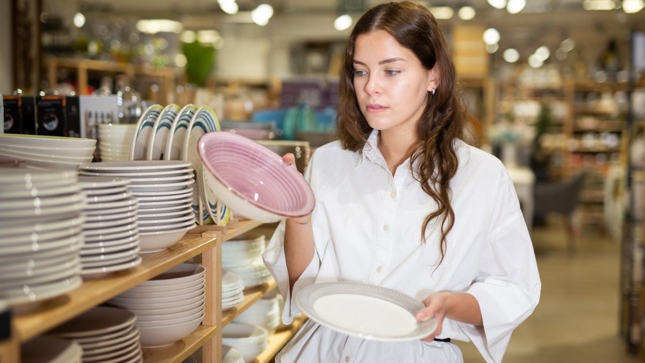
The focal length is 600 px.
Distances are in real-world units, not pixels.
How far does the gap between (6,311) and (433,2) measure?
9.36m

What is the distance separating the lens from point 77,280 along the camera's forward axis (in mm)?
1014

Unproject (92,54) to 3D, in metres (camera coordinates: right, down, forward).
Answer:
(-2.34, -1.29, 6.07)

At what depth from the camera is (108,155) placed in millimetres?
1764

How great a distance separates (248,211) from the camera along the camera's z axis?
1.29 meters

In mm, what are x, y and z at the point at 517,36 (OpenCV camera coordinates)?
(4193, -3114, 12844)

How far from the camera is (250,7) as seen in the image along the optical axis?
10.1 m

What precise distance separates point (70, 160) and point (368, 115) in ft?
2.50

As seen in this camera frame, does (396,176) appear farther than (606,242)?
No

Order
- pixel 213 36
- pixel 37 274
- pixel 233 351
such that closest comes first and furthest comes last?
pixel 37 274 < pixel 233 351 < pixel 213 36

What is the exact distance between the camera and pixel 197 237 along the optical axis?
5.33ft

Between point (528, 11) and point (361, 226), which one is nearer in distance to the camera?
point (361, 226)

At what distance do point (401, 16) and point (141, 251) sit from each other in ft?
2.93

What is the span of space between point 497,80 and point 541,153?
7.81ft

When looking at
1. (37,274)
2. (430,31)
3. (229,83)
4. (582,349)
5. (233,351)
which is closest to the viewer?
(37,274)

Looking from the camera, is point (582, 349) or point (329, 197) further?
point (582, 349)

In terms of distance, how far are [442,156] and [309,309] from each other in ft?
1.96

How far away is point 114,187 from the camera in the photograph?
1.18 m

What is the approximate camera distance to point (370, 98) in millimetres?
1593

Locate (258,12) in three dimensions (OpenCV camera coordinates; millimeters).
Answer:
(-928, -2447, 8648)

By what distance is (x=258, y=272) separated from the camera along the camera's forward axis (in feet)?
7.33

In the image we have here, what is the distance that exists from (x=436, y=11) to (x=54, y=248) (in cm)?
986

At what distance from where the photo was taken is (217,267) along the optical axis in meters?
1.68
